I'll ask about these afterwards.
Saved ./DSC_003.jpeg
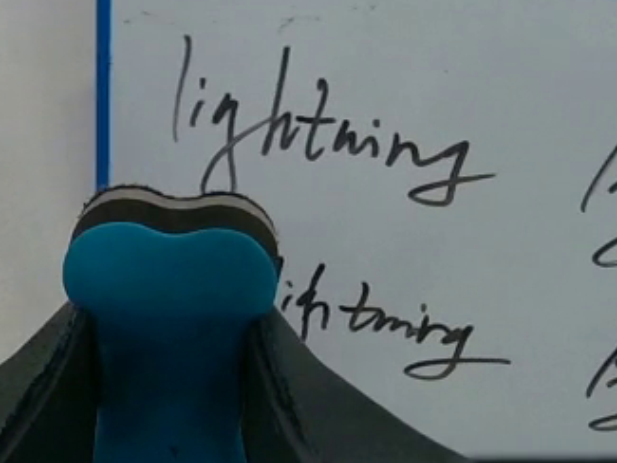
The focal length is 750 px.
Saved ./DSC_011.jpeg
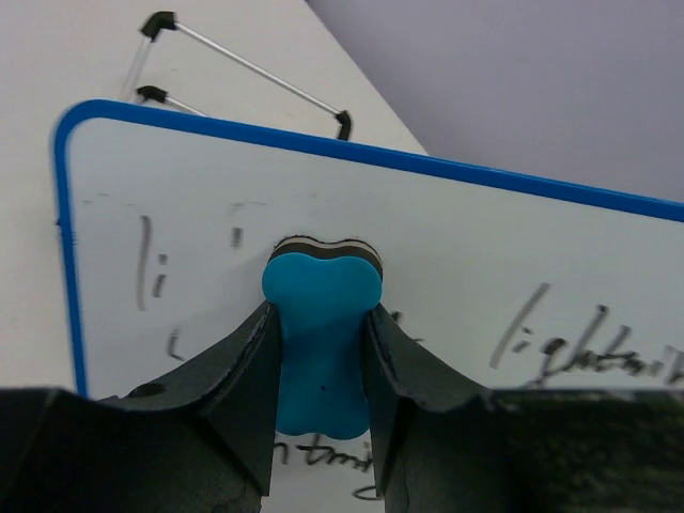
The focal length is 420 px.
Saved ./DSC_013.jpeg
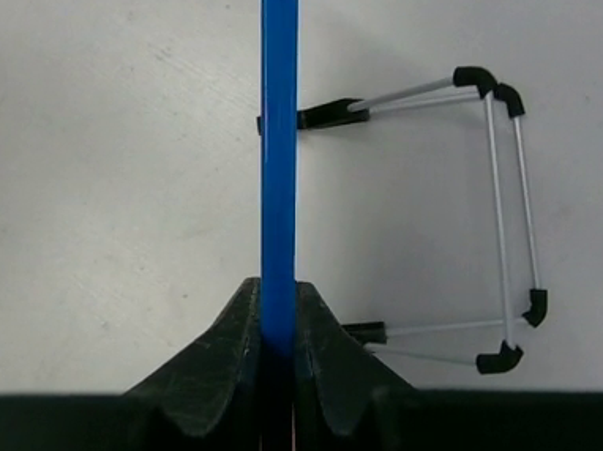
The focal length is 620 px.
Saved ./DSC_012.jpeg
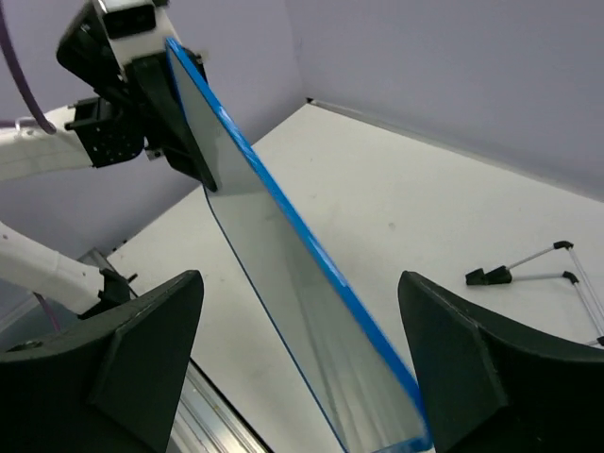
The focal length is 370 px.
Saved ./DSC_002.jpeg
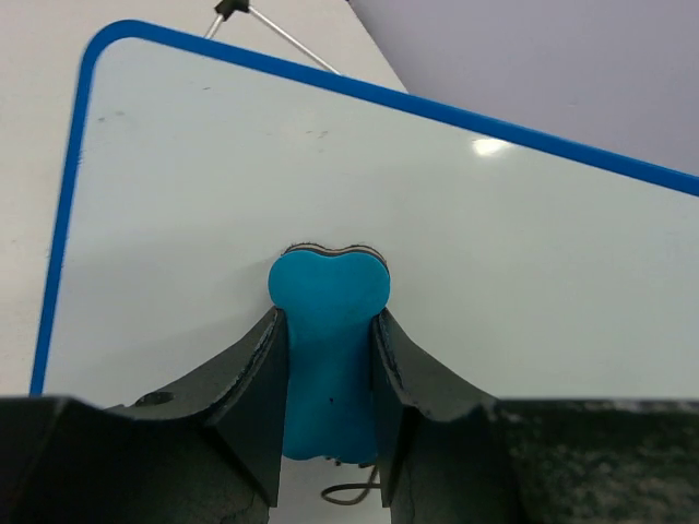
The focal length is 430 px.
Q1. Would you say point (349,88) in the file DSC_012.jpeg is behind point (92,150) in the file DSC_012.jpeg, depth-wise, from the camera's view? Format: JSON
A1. {"result": true}

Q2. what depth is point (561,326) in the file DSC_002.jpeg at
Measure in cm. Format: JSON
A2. {"result_cm": 15.1}

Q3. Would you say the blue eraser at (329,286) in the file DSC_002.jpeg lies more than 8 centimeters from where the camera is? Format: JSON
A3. {"result": true}

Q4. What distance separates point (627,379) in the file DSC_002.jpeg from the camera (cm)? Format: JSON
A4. {"result_cm": 15.6}

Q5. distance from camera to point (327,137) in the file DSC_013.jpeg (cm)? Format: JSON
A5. {"result_cm": 42.3}

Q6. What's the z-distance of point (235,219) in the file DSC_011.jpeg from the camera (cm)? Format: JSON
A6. {"result_cm": 14.2}

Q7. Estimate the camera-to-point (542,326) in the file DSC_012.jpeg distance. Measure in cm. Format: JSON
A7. {"result_cm": 56.4}

